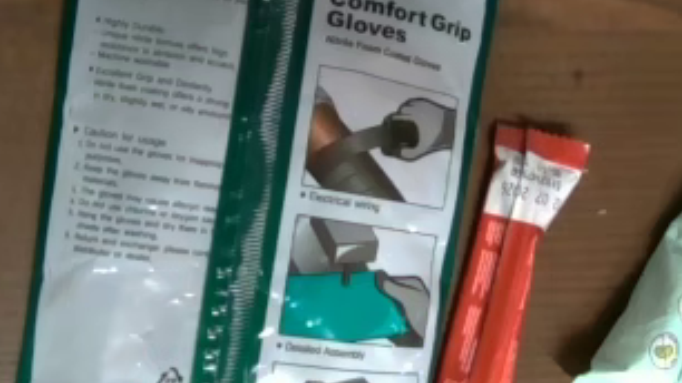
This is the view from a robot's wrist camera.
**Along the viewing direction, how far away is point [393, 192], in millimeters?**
237mm.

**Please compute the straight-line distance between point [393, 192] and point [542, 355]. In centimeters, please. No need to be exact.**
9cm.

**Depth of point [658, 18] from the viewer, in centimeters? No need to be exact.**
27cm.

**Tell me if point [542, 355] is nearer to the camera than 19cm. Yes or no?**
No.

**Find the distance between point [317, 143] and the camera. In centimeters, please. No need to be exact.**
23cm.

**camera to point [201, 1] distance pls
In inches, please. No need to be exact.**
9in.

